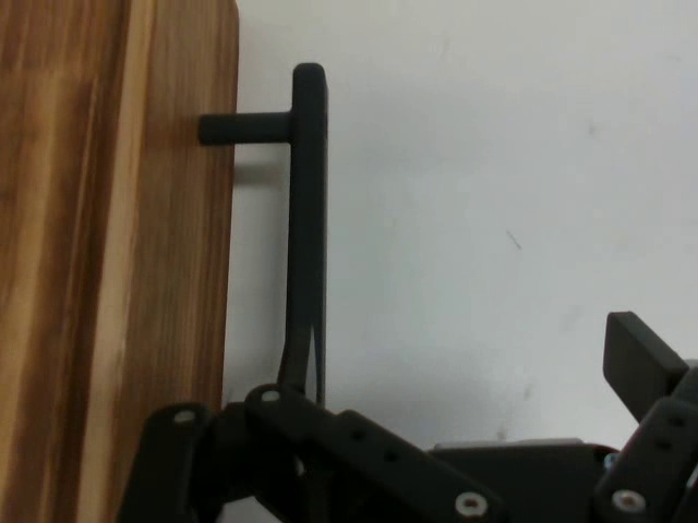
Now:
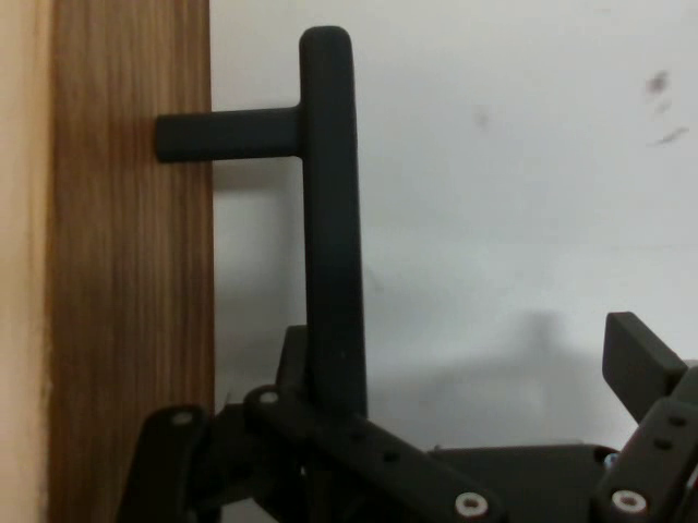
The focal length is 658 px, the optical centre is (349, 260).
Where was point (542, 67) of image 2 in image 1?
[633, 97]
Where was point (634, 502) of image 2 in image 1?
on the gripper
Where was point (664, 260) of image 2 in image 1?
out of view
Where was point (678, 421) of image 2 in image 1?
on the gripper
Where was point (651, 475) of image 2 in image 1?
on the gripper
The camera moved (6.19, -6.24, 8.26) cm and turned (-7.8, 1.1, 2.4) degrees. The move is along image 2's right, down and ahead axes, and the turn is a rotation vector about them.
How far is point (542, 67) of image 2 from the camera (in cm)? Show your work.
Match in image 1: (633, 97)
Lens distortion: small
Without the rotation = (633, 97) rotated by (7.8, -1.1, -2.4) degrees = (621, -12)
Disparity in x = 621 - 542 = 79 px
Pixels from centre = 621 - 349 = 272 px
Depth = (focal length * move right - pixels from centre * move ahead) / disparity = (658 * 6.19 - 272 * 8.26) / 79 = (4073.02 - 2246.72) / 79 = 1826.3 / 79 = 23.1 cm
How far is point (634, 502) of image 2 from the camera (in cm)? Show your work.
Match in image 1: it moves with the camera, so can't triangulate
Estimated depth ~ 9.3 cm
